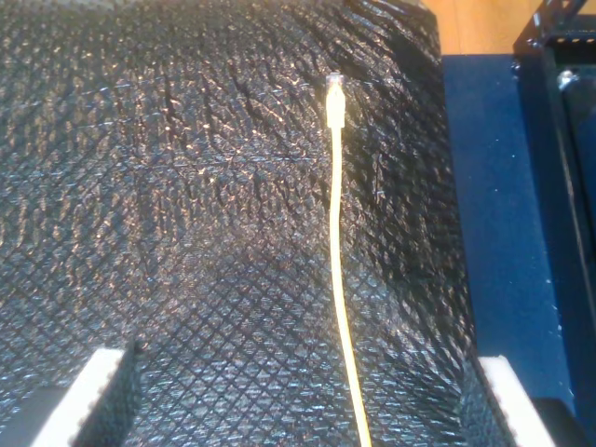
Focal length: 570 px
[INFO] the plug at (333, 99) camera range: 37.8cm.
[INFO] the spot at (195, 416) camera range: 33.5cm.
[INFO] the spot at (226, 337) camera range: 34.8cm.
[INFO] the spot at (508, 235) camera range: 43.0cm.
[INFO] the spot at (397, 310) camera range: 36.2cm.
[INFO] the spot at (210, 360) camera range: 34.4cm.
